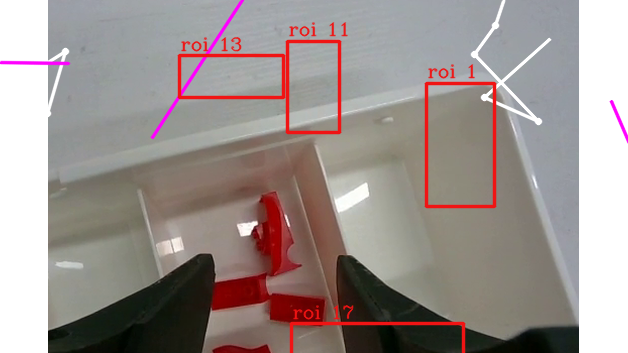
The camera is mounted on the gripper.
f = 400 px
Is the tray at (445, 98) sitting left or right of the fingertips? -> right
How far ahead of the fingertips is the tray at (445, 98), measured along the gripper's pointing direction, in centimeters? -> 8.0 cm
